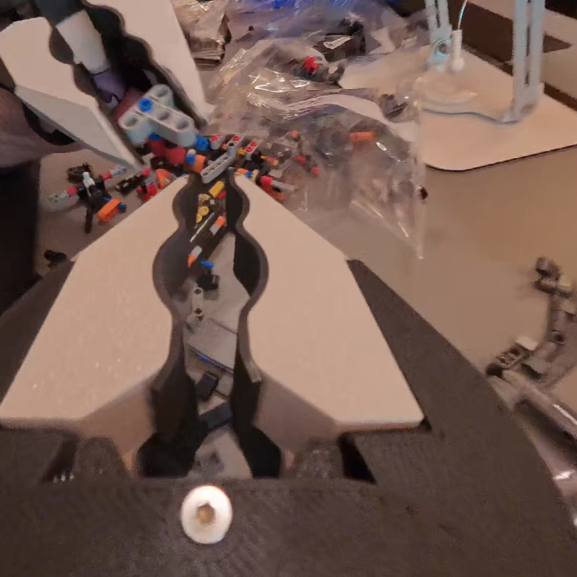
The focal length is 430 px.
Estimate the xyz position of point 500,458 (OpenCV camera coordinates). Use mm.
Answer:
(28, 22, 70)

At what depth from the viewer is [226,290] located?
0.944ft

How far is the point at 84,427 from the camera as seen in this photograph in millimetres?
62

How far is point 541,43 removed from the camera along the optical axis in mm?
348

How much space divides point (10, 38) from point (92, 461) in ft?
0.598

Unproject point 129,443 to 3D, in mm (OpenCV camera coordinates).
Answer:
(-27, 25, 72)

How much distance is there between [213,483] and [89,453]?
1.8 centimetres

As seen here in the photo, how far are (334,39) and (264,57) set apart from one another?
0.073m

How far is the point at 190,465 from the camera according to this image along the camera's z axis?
222 millimetres

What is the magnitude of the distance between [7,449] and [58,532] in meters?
0.017

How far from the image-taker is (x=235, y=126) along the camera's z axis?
34.0 centimetres

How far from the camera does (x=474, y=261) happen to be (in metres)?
0.315

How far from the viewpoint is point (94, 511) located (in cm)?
5.1

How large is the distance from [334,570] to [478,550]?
16 mm

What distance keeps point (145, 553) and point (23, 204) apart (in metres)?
0.338

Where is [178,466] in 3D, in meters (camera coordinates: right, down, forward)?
(-0.057, 0.085, 0.219)

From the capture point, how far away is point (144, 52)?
0.470 feet

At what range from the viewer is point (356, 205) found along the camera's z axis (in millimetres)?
250
